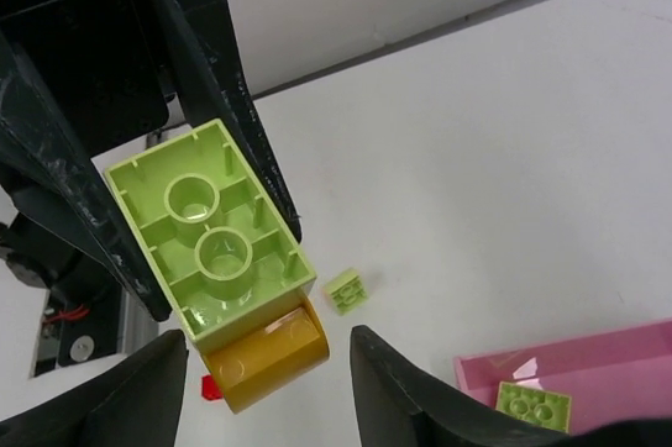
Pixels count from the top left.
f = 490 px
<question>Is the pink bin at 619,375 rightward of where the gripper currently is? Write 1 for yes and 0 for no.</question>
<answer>1</answer>
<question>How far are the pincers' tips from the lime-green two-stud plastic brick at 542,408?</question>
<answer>29 centimetres</answer>
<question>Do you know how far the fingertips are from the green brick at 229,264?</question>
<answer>4 centimetres</answer>
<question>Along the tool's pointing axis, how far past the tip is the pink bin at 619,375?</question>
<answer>9 centimetres</answer>
